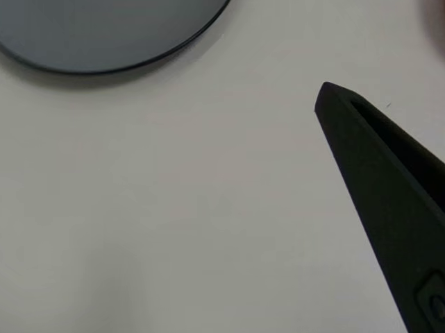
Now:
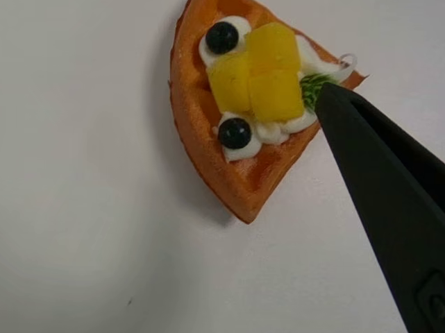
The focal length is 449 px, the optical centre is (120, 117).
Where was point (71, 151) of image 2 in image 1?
[359, 14]
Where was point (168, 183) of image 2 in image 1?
[430, 43]
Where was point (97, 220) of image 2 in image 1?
[373, 54]
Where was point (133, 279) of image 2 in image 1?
[395, 92]
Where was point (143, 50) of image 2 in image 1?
out of view
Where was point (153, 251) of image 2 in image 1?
[412, 79]
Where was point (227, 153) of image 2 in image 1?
out of view
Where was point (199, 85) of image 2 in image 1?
out of view
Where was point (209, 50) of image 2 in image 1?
out of view
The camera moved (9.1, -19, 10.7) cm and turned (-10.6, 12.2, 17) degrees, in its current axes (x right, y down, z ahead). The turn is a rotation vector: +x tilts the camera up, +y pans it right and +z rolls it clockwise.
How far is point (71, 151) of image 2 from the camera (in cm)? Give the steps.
Match in image 1: (359, 14)
Lens distortion: small
Without the rotation = (359, 14) rotated by (10.6, -12.2, -17) degrees = (210, -118)
Parallax in y = -118 - 151 = -269 px
Pixels from centre = -118 - 117 = -235 px
Depth = (focal length * move down - pixels from centre * move ahead) / parallax = (449 * (-19) - (-235) * 10.7) / (-269) = (-8531 - (-2514.5)) / (-269) = -6016.5 / (-269) = 22.4 cm
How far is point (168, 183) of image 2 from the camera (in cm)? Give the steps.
Match in image 1: (430, 43)
Lens distortion: small
Without the rotation = (430, 43) rotated by (10.6, -12.2, -17) degrees = (277, -104)
Parallax in y = -104 - 183 = -287 px
Pixels from centre = -104 - 117 = -221 px
Depth = (focal length * move down - pixels from centre * move ahead) / parallax = (449 * (-19) - (-221) * 10.7) / (-287) = (-8531 - (-2364.7)) / (-287) = -6166.3 / (-287) = 21.5 cm
